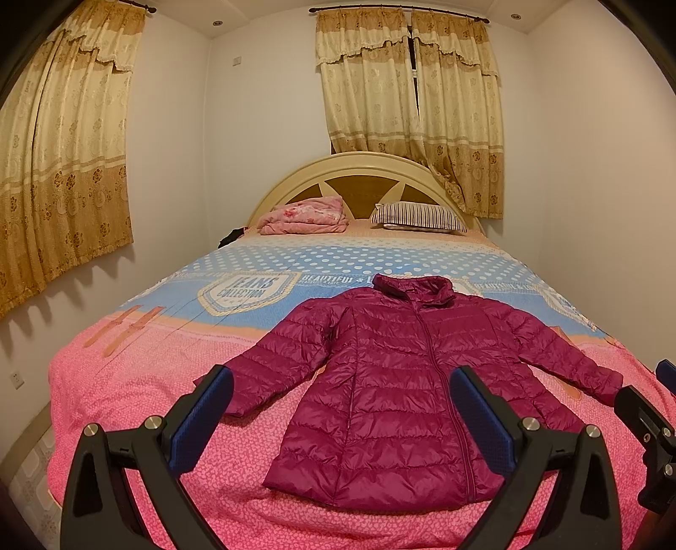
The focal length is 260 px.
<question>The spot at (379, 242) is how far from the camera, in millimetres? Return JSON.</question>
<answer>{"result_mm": 1352}</answer>
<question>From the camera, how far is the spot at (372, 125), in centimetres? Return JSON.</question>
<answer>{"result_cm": 171.2}</answer>
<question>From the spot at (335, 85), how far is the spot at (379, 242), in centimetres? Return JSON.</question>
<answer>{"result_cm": 141.9}</answer>
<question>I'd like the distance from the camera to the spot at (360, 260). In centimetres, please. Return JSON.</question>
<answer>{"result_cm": 104.5}</answer>
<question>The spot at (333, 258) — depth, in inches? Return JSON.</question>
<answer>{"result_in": 42.7}</answer>
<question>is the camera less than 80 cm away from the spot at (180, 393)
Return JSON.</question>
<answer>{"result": true}</answer>
